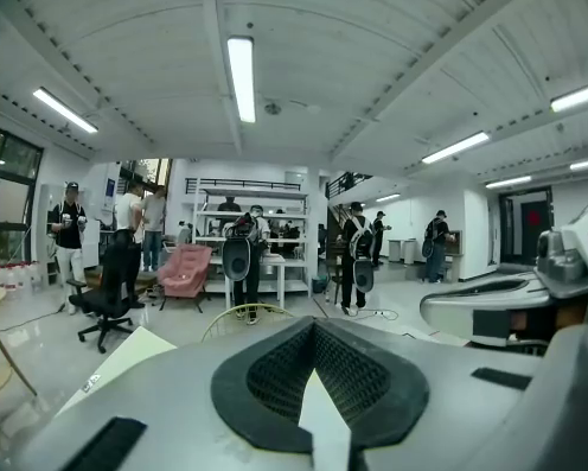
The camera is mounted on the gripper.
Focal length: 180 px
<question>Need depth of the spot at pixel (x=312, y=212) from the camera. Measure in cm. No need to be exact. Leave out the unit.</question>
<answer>333</answer>
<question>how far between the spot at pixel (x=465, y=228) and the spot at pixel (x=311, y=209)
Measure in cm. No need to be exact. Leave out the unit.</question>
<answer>375</answer>
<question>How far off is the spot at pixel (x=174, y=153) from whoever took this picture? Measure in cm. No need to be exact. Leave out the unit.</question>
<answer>306</answer>
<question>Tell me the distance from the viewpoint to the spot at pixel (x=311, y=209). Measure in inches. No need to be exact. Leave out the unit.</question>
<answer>131</answer>
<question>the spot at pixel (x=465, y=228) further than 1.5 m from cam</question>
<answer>Yes</answer>
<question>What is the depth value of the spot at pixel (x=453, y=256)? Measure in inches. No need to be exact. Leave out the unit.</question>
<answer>134</answer>
